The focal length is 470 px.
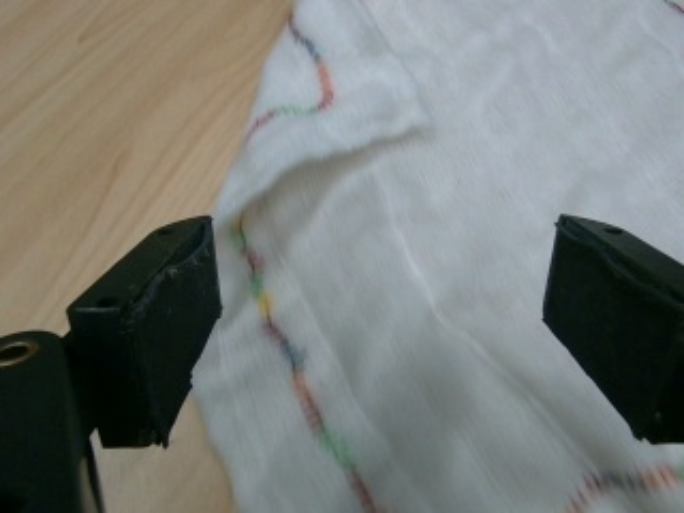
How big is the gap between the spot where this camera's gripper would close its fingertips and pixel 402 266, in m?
0.053

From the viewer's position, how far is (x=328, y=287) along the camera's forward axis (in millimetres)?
157

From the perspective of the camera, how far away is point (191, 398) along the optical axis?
0.143 metres

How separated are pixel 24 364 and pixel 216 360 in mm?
83

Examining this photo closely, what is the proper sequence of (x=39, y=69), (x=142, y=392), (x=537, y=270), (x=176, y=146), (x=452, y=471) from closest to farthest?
(x=142, y=392) < (x=452, y=471) < (x=537, y=270) < (x=176, y=146) < (x=39, y=69)

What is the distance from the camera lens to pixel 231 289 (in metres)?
0.159

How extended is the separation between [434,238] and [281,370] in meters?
0.069

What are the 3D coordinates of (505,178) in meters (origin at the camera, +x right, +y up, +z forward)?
(0.061, 0.029, 0.173)

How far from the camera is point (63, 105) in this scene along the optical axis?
0.199 m

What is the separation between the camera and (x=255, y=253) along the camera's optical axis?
0.164 m

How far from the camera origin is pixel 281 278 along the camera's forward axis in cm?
15.9

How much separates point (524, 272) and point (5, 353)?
14.2cm

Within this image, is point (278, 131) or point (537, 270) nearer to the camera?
point (537, 270)

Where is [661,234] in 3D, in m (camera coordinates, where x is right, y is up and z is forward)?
(0.114, 0.008, 0.161)

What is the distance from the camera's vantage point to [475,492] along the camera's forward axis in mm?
129

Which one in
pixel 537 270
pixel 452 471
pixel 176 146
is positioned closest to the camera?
pixel 452 471

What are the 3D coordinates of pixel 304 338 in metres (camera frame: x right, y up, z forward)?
(-0.012, -0.027, 0.150)

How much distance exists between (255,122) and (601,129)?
0.457 ft

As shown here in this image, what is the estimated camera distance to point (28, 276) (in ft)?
0.539

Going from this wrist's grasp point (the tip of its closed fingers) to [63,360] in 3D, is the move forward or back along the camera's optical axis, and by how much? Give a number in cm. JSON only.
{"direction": "back", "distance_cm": 3.9}

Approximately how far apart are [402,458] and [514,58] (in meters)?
0.170

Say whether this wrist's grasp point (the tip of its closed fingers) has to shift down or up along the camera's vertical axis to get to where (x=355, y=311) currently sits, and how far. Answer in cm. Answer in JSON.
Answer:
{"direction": "down", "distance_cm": 2.3}

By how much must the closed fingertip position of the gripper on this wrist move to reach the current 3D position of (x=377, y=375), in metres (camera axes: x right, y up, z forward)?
(0.004, -0.041, 0.037)

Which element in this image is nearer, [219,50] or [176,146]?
[176,146]

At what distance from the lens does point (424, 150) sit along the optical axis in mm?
179

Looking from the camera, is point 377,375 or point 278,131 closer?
point 377,375
